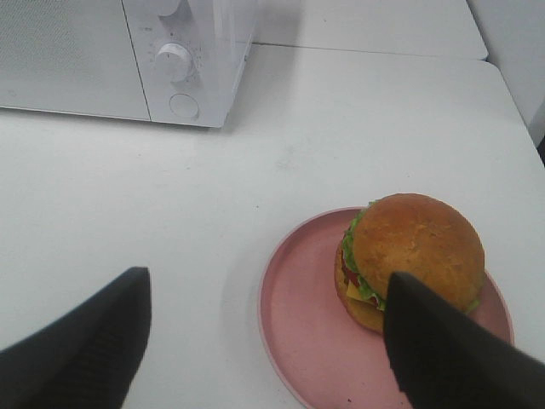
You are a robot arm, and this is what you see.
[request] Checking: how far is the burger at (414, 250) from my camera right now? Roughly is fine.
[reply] about 31 centimetres
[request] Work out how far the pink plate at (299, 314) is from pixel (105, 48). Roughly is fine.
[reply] about 35 centimetres
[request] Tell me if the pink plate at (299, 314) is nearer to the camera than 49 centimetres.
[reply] yes
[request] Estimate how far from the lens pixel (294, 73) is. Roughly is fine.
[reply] about 65 centimetres
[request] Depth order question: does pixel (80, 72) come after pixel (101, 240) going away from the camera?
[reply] yes
